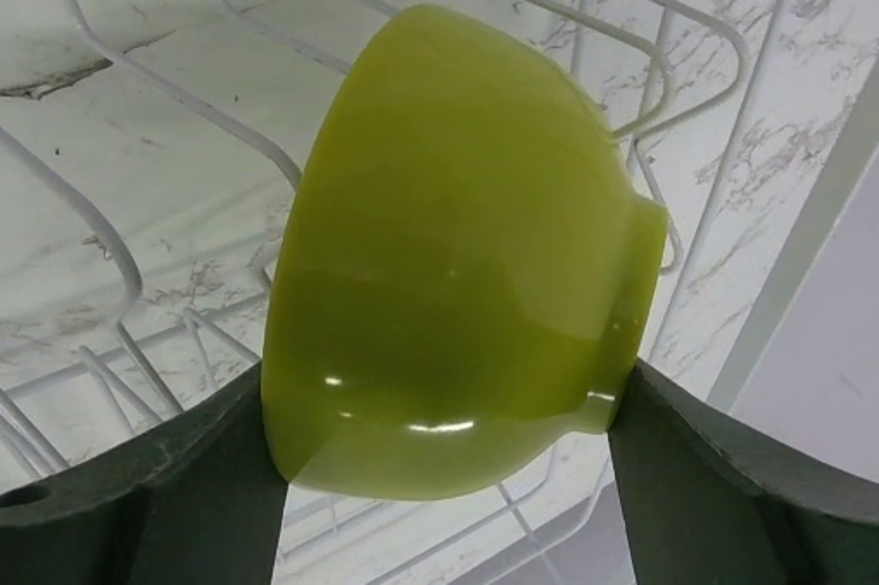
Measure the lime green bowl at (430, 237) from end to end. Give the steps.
Physical size: about 8.7 cm
Edges: (407, 498), (526, 44)
Size in the image = sqrt((526 - 407)^2 + (498 - 44)^2) = 469 px
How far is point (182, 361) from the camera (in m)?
0.25
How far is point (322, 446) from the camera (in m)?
0.11
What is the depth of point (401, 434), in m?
0.11
